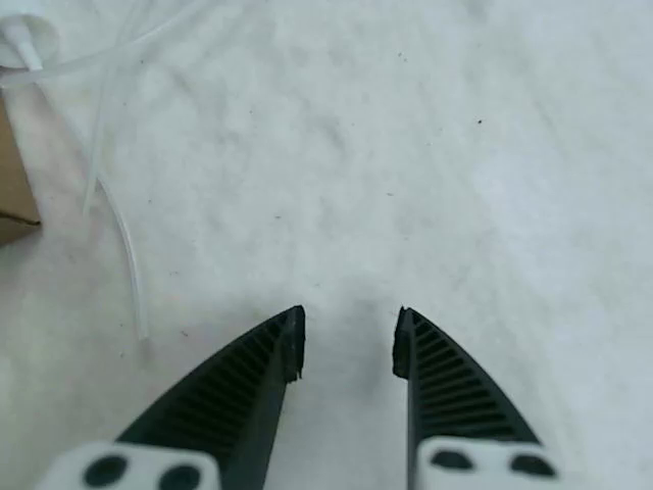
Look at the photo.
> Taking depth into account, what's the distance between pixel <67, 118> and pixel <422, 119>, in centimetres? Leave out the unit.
15.0
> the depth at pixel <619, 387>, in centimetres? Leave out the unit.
18.7
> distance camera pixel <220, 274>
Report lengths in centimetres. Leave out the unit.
18.8
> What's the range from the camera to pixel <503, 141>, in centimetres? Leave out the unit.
19.9
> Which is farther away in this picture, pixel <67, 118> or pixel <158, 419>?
pixel <67, 118>
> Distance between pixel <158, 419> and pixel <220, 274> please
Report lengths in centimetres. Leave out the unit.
10.2
